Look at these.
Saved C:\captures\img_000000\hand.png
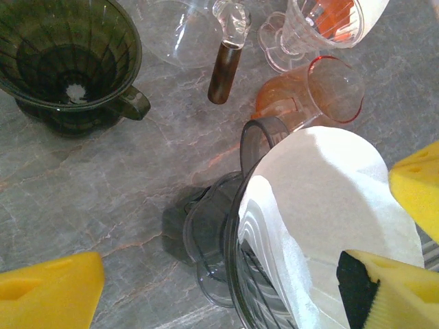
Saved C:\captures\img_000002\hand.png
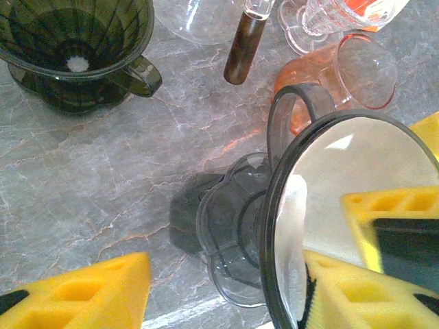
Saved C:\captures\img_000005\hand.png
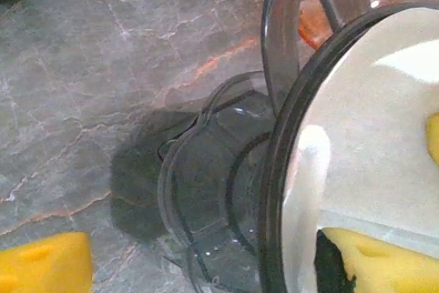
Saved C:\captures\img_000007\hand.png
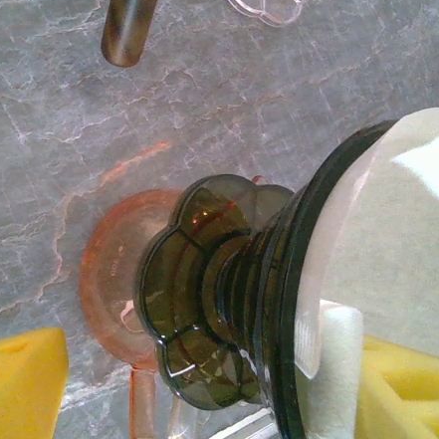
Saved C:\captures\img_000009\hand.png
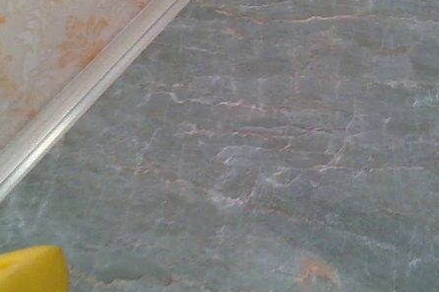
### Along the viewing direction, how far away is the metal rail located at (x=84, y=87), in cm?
26.4

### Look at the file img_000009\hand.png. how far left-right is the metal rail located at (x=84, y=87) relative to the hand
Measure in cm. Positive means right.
-11.5

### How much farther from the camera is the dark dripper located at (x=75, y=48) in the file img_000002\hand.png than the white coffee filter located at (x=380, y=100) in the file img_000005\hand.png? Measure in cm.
11.0

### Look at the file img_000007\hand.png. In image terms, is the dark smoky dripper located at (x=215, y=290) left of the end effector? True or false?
false

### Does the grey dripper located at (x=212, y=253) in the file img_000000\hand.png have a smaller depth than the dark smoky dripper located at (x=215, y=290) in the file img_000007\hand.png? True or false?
false

